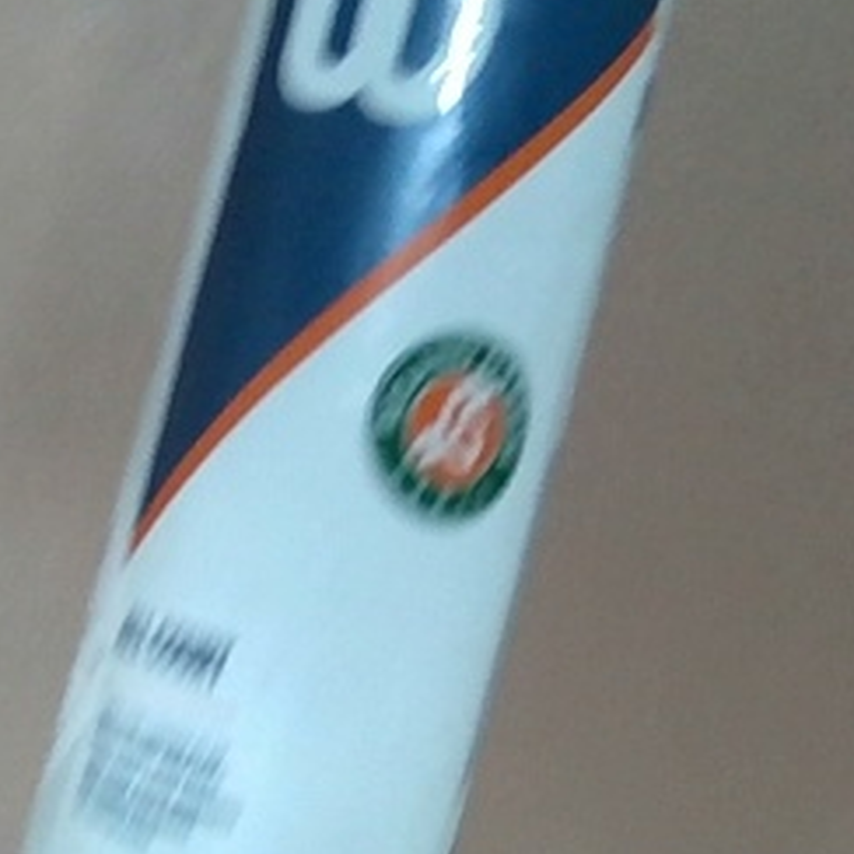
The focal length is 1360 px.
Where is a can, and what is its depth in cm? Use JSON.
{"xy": [253, 789], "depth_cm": 20.9}
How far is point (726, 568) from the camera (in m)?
0.29
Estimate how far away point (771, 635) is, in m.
0.30
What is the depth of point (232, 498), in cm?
21.1
